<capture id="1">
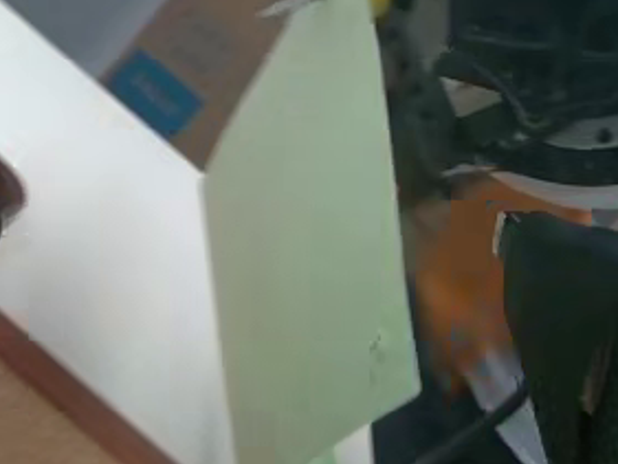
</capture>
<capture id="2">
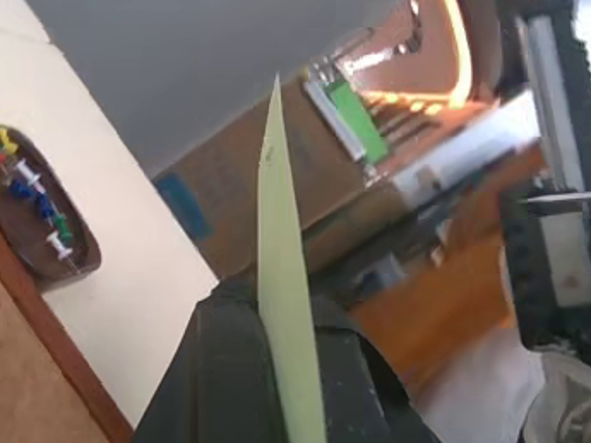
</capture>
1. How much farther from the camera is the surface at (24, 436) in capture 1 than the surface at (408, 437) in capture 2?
19.3 centimetres
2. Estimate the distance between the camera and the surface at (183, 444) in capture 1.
33.6 centimetres
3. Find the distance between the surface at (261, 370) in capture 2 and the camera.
6.8 centimetres
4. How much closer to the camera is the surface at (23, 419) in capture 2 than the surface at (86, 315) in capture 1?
13.6 centimetres
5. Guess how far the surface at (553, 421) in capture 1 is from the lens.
9.4 centimetres
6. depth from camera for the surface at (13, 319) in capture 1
31.3 centimetres
